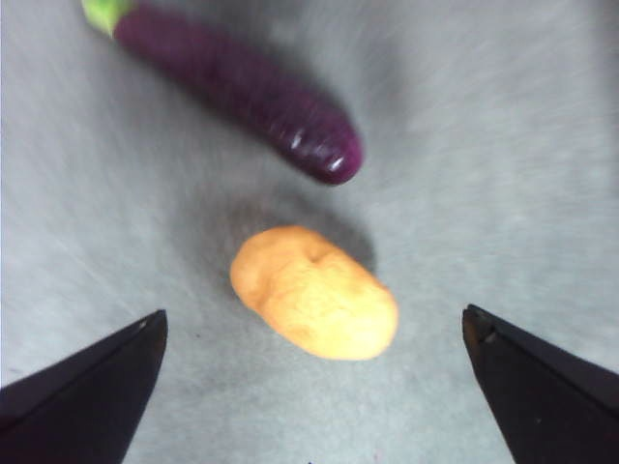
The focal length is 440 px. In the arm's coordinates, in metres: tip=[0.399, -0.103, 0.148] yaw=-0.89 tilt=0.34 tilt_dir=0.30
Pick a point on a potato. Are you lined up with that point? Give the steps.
Potato: pixel (315, 293)
Going straight down, the gripper lands at: (294, 281)
Offset right in the image ≈ 0.010 m
Offset up in the image ≈ -0.005 m
Image right, in the arm's axes = (cos(yaw), sin(yaw)) = (cos(-0.89), sin(-0.89)) = (0.629, -0.777)
Image up, in the arm's axes = (-sin(yaw), cos(yaw)) = (0.777, 0.629)
Move = offset right * image right + offset up * image up = 0.010 * (0.629, -0.777) + (-0.005) * (0.777, 0.629) = (0.002, -0.011) m
New position = tip + move = (0.399, -0.103) + (0.002, -0.011) = (0.401, -0.114) m
Length of the move = sqrt(0.002^2 + (-0.011)^2) = 0.011 m
Lined up (within 0.02 m)? 0.011 < 0.02, so yes
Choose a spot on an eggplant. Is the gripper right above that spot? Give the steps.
Eggplant: pixel (243, 86)
Going straight down, the gripper lands at: (294, 281)
Offset right in the image ≈ -0.025 m
Offset up in the image ≈ 0.098 m
Image right, in the arm's axes = (cos(yaw), sin(yaw)) = (cos(-0.89), sin(-0.89)) = (0.629, -0.777)
Image up, in the arm's axes = (-sin(yaw), cos(yaw)) = (0.777, 0.629)
Move = offset right * image right + offset up * image up = -0.025 * (0.629, -0.777) + 0.098 * (0.777, 0.629) = (0.060, 0.081) m
New position = tip + move = (0.399, -0.103) + (0.060, 0.081) = (0.459, -0.022) m
Length of the move = sqrt(0.060^2 + 0.081^2) = 0.101 m
Lined up (within 0.02 m)? 0.101 >= 0.02, so no
